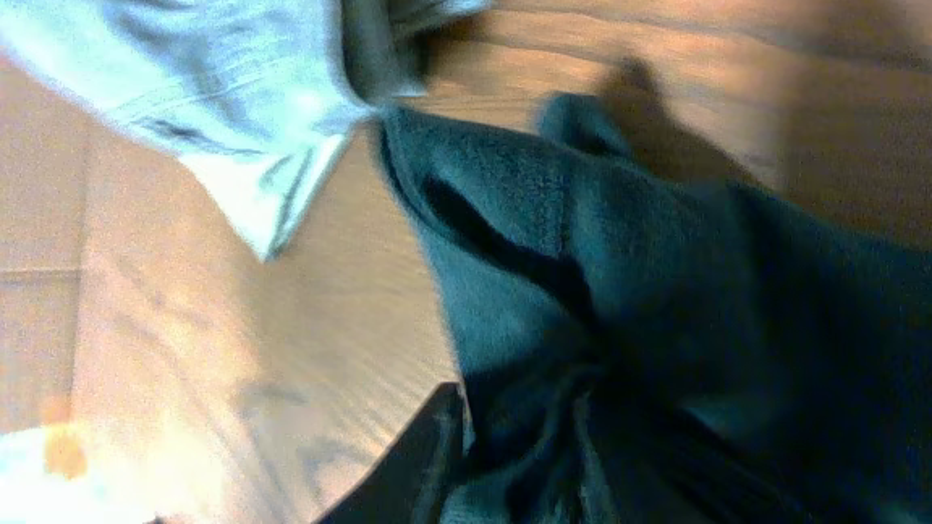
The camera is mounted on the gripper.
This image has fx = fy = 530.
[request] Would the black garment at x=738, y=364 be cut away before the middle if you cropped the photo bit by bit from its left side?
[reply] no
[request] In a 1x2 grid whose cells are indexed by decreasing x, which cell contains the black garment at x=738, y=364, column 0 or column 1?
[reply] column 0
